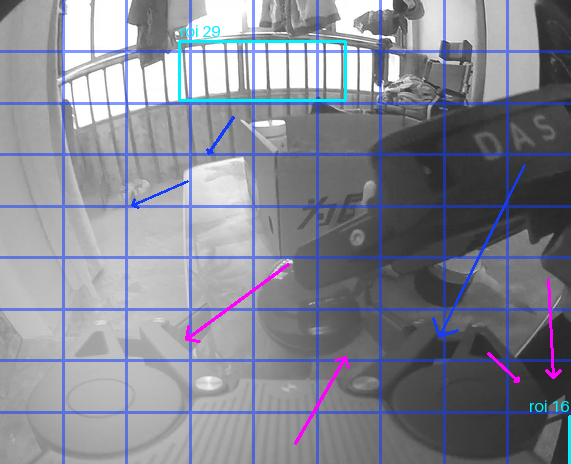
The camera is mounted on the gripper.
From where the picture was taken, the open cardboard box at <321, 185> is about 0.23 metres away.
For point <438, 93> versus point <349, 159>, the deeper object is point <438, 93>.
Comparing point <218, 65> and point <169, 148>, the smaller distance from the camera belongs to point <218, 65>.
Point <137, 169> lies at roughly 1.77 metres from the camera.
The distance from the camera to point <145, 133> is 1.66 metres.
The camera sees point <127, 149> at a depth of 1.67 metres.
